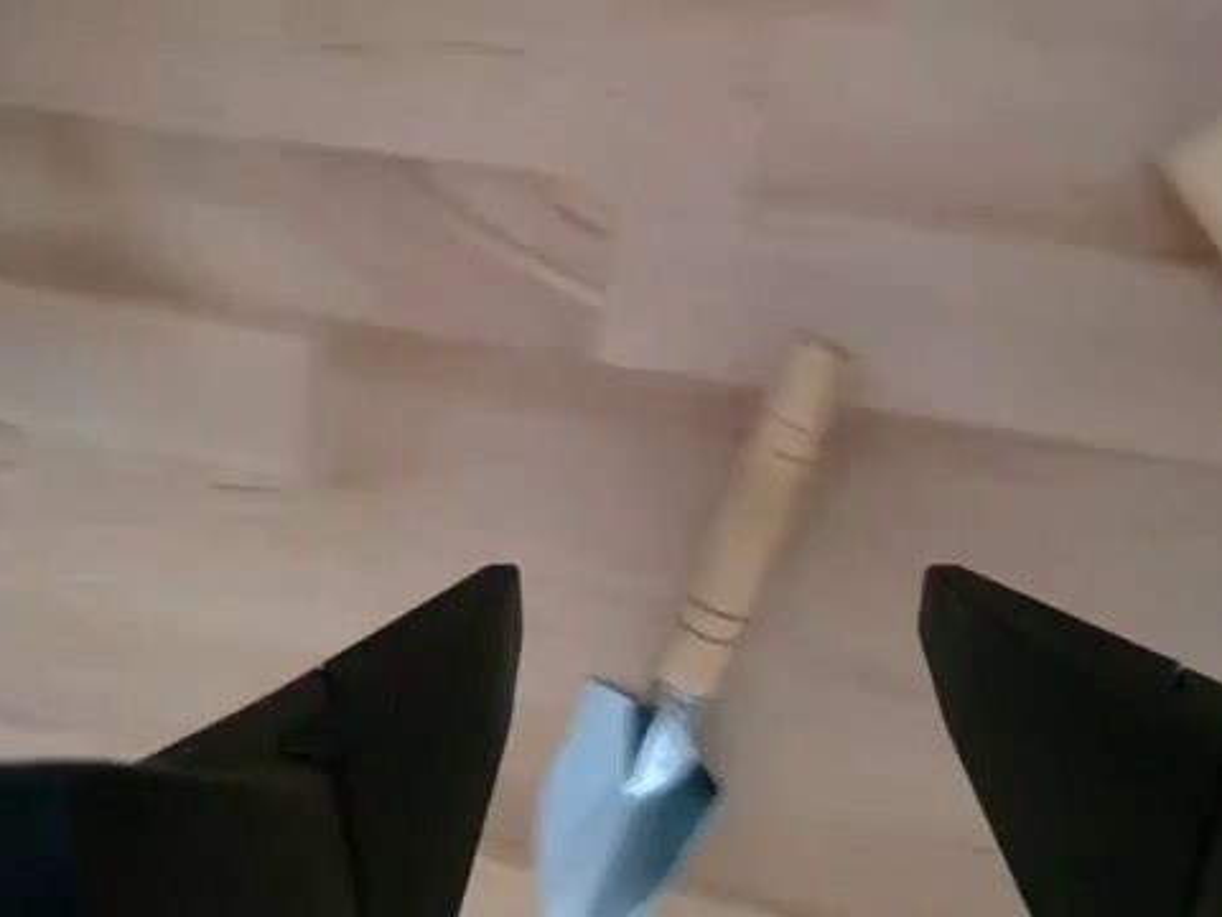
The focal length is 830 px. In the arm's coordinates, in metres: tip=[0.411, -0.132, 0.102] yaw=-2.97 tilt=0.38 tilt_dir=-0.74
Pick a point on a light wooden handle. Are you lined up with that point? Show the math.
Light wooden handle: pixel (785, 441)
Going straight down, the gripper lands at: (789, 524)
Gap right in the image ≈ -0.001 m
Gap up in the image ≈ 0.019 m
Image right, in the arm's axes = (cos(yaw), sin(yaw)) = (cos(-2.97), sin(-2.97)) = (-0.985, -0.171)
Image up, in the arm's axes = (-sin(yaw), cos(yaw)) = (0.171, -0.985)
Move = gap right × image right + gap up × image up = -0.001 × (-0.985, -0.171) + 0.019 × (0.171, -0.985) = (0.004, -0.019) m
Goal = tip + move = (0.411, -0.132) + (0.004, -0.019) = (0.415, -0.151) m
Distance to move = √(0.004² + (-0.019)²) = 0.019 m
Lined up (within 0.02 m)? 0.019 < 0.02, so yes
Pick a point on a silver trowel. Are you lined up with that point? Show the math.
Silver trowel: pixel (632, 790)
Going straight down, the gripper lands at: (789, 524)
Gap right in the image ≈ -0.041 m
Gap up in the image ≈ -0.073 m
Image right, in the arm's axes = (cos(yaw), sin(yaw)) = (cos(-2.97), sin(-2.97)) = (-0.985, -0.171)
Image up, in the arm's axes = (-sin(yaw), cos(yaw)) = (0.171, -0.985)
Move = gap right × image right + gap up × image up = -0.041 × (-0.985, -0.171) + (-0.073) × (0.171, -0.985) = (0.028, 0.079) m
Goal = tip + move = (0.411, -0.132) + (0.028, 0.079) = (0.439, -0.053) m
Distance to move = √(0.028² + 0.079²) = 0.084 m
Lined up (within 0.02 m)? 0.084 ≥ 0.02, so no
